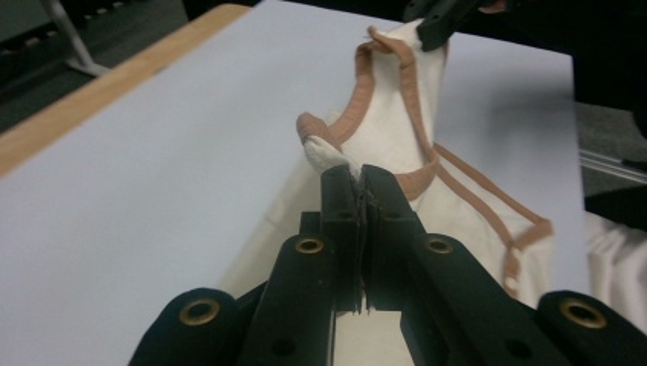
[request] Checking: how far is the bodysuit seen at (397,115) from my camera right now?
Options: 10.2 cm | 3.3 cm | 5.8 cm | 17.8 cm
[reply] 17.8 cm
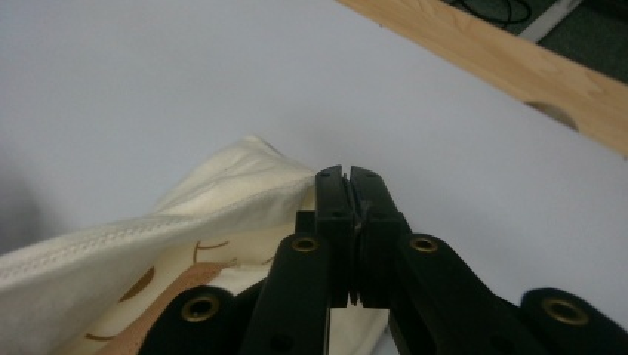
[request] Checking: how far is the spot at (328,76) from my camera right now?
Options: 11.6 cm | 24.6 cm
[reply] 24.6 cm
